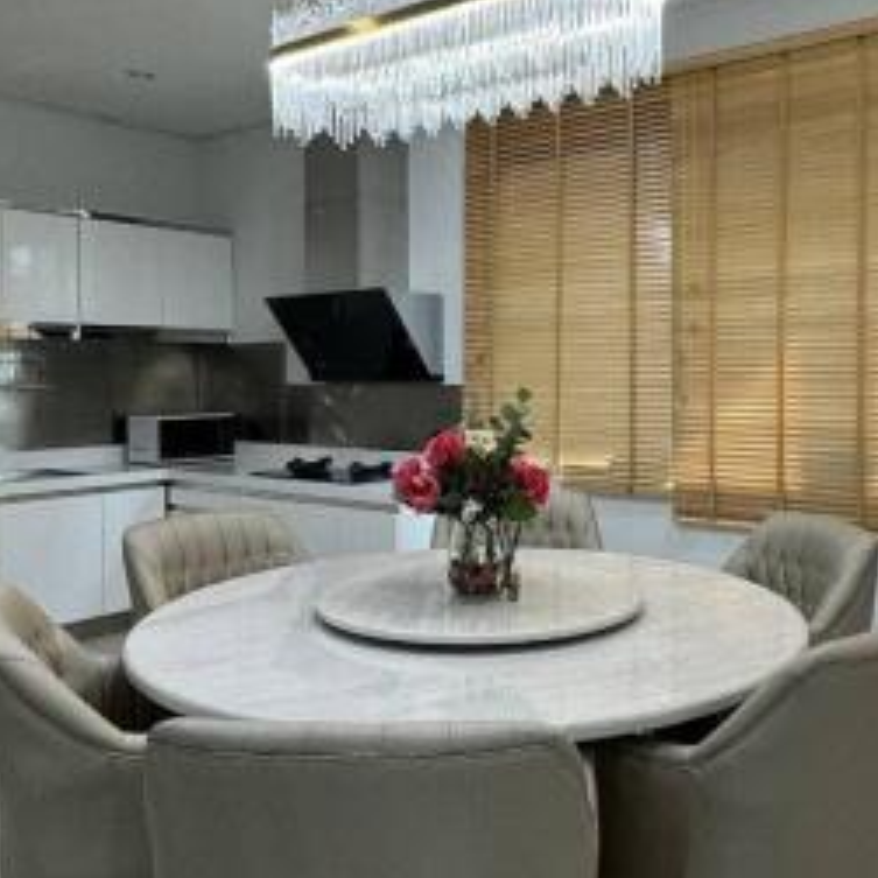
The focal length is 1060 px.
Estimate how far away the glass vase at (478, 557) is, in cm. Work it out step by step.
Endpoints: (477, 513), (477, 600)
Actual size ≈ 20.5 cm
Apparent size = 600 - 513 = 87 px
Depth = focal length · actual size / apparent size = 1060 · 20.5 / 87 = 249.8 cm
